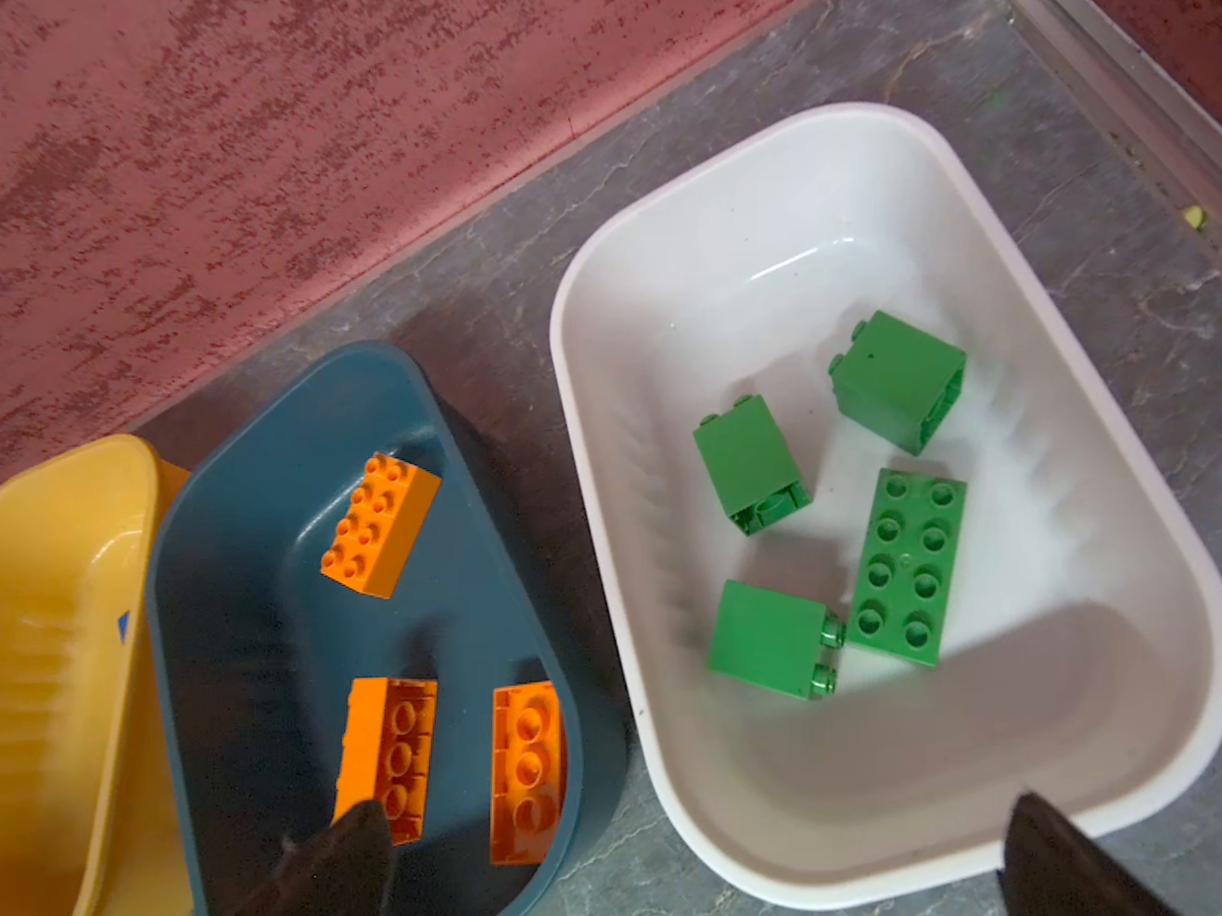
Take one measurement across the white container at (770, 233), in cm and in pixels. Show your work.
Physical size: about 16.5 cm
Edges: (619, 654), (1109, 391)
Size in pixels = sqrt((1109 - 619)^2 + (654 - 391)^2) = 556 px
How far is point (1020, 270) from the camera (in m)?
0.199
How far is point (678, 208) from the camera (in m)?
0.262
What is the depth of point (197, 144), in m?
0.337
